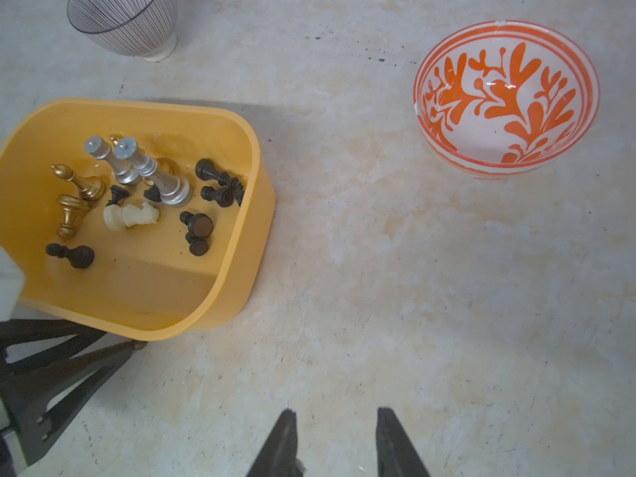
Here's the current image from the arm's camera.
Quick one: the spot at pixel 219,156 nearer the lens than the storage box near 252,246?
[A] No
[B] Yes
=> A
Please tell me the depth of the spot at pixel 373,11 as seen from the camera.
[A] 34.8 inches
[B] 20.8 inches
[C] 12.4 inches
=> C
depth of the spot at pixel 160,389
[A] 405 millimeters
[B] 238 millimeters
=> B
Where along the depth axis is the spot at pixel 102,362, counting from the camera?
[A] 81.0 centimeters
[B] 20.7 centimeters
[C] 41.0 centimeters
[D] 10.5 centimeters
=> B
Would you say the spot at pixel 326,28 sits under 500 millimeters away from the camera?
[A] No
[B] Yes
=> B
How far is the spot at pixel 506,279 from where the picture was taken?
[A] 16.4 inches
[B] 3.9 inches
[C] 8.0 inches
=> C
